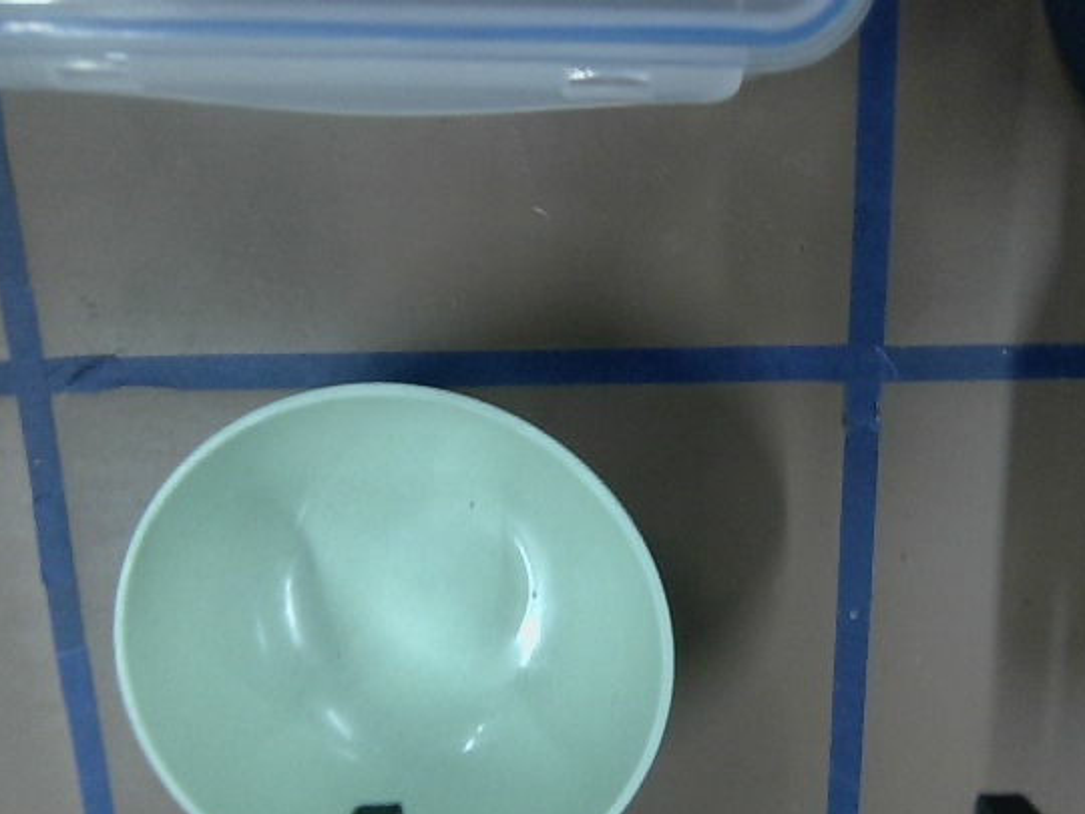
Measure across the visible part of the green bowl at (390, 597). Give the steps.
Actual size ≈ 13.4 cm
Edges: (117, 597), (670, 688)
Size in the image = sqrt((670 - 117)^2 + (688 - 597)^2) = 560 px
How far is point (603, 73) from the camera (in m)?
0.177
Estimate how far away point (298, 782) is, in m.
0.259
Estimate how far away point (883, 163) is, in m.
0.246
